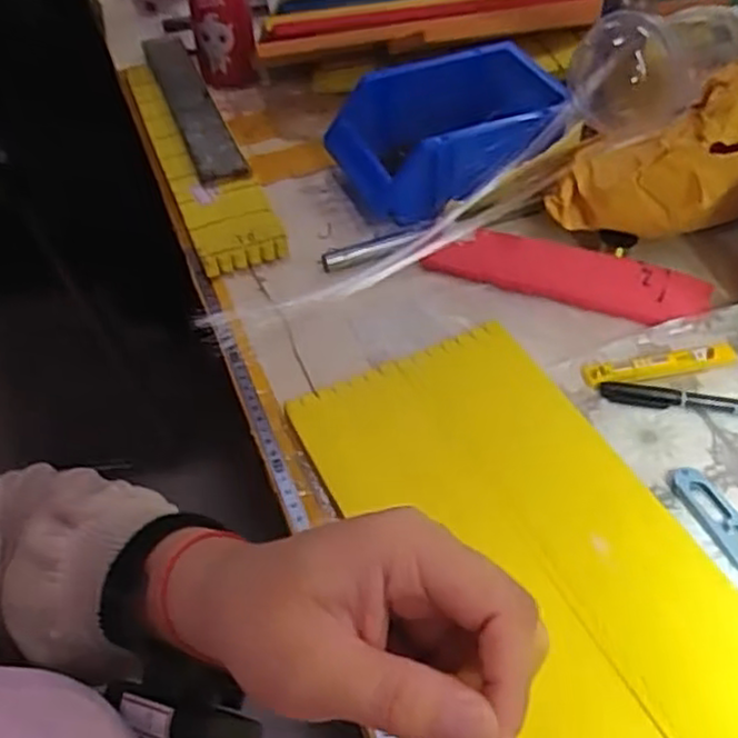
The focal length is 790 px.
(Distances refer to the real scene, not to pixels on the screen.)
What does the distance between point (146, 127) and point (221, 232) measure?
195mm

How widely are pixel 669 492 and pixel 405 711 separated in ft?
0.97

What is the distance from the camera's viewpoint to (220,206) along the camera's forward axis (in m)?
0.66

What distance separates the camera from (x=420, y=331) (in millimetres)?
561

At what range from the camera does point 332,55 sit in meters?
0.79

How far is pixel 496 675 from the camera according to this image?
21.9cm

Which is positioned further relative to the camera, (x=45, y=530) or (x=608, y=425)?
(x=608, y=425)

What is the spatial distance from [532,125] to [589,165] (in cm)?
6.7

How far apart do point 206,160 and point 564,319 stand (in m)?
0.34

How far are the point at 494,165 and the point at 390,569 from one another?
44.6 centimetres

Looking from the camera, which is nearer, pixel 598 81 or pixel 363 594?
pixel 363 594

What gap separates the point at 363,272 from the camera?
0.60 m

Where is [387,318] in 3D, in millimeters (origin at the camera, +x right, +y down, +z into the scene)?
(13, -37, 575)

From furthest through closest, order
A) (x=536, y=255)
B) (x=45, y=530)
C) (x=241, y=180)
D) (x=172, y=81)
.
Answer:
(x=172, y=81)
(x=241, y=180)
(x=536, y=255)
(x=45, y=530)

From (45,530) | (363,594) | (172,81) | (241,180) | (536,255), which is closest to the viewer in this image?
(363,594)

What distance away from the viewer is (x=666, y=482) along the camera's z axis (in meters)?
0.47

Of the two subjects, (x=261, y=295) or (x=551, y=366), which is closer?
(x=551, y=366)

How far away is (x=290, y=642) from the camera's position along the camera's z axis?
229mm

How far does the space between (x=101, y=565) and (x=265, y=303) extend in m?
0.27

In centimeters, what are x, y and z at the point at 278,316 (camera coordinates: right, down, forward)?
(-6.5, -3.8, 57.1)

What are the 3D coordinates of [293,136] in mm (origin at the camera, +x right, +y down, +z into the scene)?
(-72, -222, 752)

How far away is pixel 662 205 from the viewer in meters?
0.55

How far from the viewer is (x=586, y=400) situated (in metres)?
0.51
